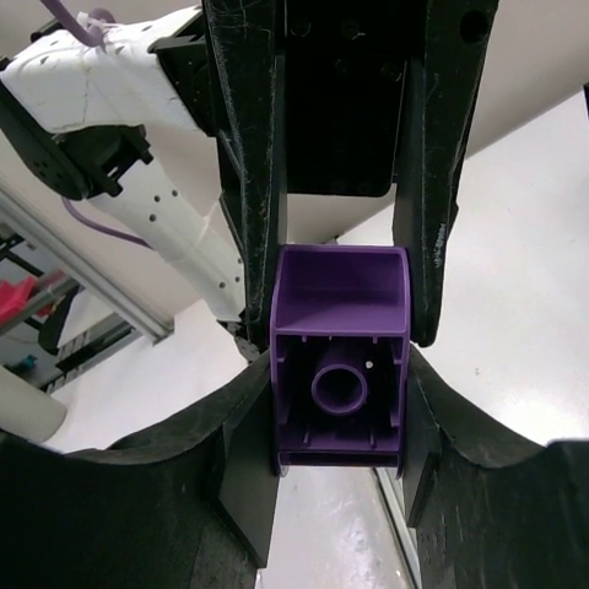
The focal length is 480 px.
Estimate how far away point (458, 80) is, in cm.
12.2
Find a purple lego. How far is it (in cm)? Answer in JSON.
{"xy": [341, 307], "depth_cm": 12.2}
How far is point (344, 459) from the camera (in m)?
0.13
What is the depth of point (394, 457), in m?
0.13
